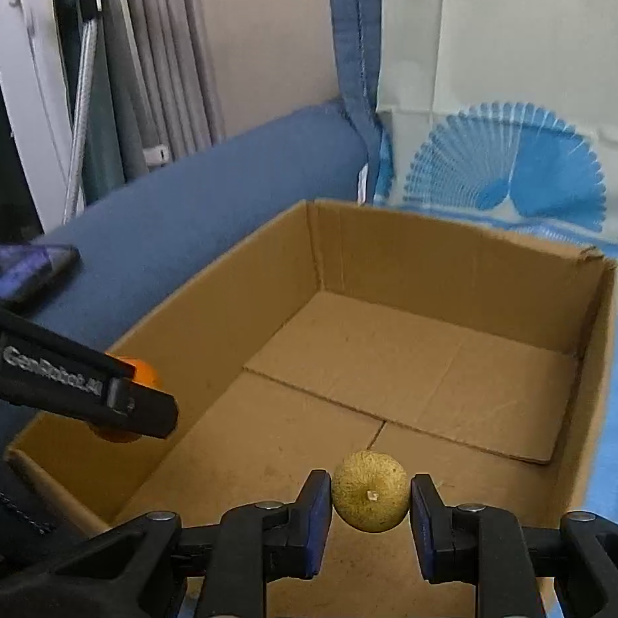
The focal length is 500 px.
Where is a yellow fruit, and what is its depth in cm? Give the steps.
Pixel: (370, 484)
Edges: (370, 451), (370, 532)
Span in the image = 532 - 451 = 81 px
True span ≈ 2.3 cm
Distance from the camera = focal length × true span / span in the image = 500 × 2.3 / 81 = 14.2 cm
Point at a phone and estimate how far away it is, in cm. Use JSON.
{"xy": [8, 274], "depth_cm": 30.2}
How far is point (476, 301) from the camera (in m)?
0.423
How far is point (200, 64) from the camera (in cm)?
85.7
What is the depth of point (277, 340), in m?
0.441
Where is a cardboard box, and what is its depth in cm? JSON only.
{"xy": [455, 349], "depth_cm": 42.3}
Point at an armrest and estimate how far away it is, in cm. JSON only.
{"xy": [160, 229], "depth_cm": 39.2}
